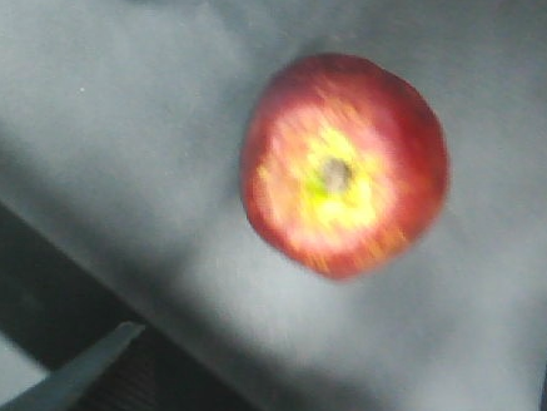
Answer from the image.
(1) gripper aperture needed for the bright red apple at (346, 156)? [inches]
Solution: 2.7
(2) I'd like the distance from the camera to the bright red apple at (346, 156). [inches]
Solution: 7.3
